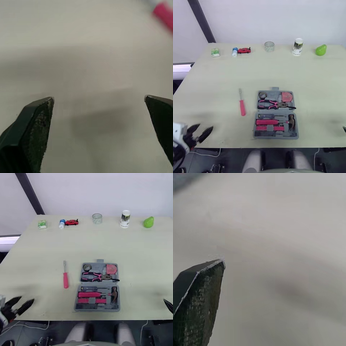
The depth of point (203, 273) is 8 centimeters.
From the viewpoint of this photo, point (205, 317) is 8 centimeters away.
The camera sees point (216, 314) at a depth of 9 centimeters.
